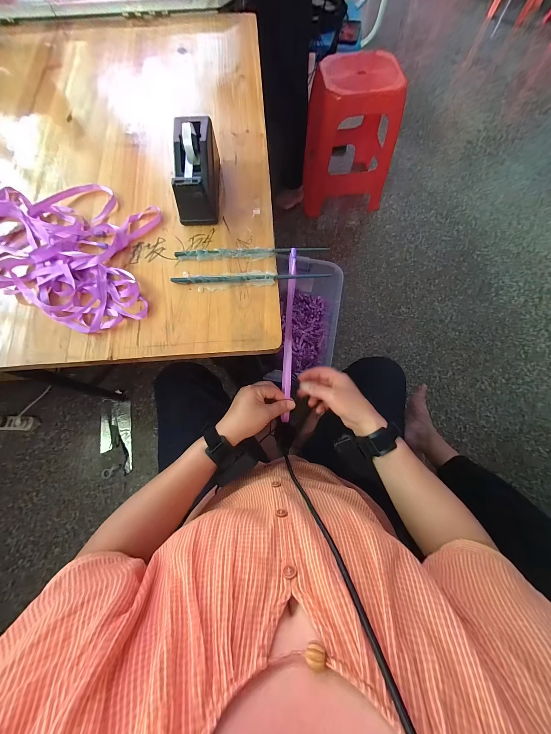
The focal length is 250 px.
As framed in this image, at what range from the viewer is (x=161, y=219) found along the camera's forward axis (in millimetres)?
418

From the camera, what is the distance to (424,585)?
0.218 metres

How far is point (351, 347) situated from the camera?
112.2 cm

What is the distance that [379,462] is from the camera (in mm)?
398

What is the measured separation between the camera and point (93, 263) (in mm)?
379

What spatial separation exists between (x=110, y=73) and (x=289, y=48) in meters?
0.749

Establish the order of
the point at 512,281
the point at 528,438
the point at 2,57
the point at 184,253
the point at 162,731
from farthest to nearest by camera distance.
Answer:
the point at 512,281 → the point at 528,438 → the point at 2,57 → the point at 184,253 → the point at 162,731

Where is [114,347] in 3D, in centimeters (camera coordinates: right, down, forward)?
(-22.4, -2.8, 35.1)

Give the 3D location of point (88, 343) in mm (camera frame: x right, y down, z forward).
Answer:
(-263, -33, 355)

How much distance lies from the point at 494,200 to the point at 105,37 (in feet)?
6.134

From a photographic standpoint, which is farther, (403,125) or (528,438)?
(403,125)

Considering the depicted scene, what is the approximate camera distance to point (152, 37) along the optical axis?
58.0 cm

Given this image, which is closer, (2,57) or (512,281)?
(2,57)

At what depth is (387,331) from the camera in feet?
3.798

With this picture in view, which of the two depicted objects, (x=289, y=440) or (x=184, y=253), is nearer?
(x=184, y=253)

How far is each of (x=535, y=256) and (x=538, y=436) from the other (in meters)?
0.927

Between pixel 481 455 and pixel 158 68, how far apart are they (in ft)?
5.024

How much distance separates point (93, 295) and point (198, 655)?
0.421 meters

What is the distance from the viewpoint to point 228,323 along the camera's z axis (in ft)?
1.184

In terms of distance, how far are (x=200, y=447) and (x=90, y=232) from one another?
1.277ft

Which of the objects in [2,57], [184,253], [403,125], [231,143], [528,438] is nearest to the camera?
[184,253]

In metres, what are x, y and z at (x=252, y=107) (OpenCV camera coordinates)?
(-0.046, -0.522, 0.506)

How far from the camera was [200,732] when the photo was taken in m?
0.140
